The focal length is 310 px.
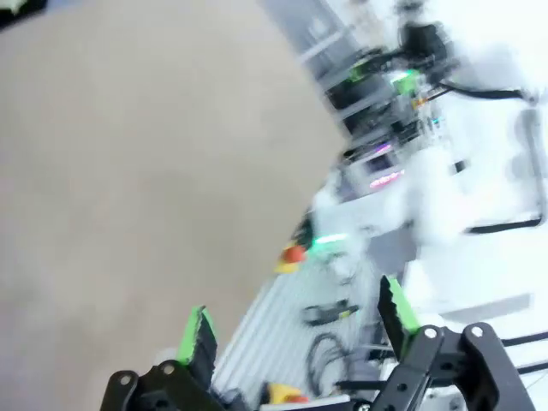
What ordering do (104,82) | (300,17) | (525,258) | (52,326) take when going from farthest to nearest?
1. (300,17)
2. (525,258)
3. (104,82)
4. (52,326)

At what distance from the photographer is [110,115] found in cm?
37.9

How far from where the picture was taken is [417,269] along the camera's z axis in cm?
118.6

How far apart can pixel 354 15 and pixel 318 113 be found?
1.67m

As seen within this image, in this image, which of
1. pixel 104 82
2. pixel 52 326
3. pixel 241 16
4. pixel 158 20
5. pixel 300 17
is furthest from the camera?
pixel 300 17

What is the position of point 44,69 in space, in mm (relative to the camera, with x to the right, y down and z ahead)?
(-328, -210, 303)

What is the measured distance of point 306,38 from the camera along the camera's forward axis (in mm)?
2837

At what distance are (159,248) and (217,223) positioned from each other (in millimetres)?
111

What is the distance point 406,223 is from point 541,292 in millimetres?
2303

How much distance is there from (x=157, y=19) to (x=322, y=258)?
0.74 meters

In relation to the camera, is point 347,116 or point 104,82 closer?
point 104,82

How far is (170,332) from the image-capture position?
0.38 meters

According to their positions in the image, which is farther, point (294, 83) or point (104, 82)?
point (294, 83)

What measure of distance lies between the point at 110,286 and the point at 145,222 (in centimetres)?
10.2

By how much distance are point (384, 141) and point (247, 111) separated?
240.0 cm

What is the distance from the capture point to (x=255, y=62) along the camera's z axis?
64.8 centimetres

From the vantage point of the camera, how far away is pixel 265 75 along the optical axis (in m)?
0.66

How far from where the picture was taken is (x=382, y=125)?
8.443 feet

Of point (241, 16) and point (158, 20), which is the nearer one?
point (158, 20)

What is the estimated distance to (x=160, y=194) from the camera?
419mm

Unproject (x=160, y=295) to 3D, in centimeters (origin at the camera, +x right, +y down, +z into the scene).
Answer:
(-16.1, 10.1, 38.8)

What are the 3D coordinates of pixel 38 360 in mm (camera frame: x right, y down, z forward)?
(-271, 157, 245)

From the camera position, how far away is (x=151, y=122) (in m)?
0.43
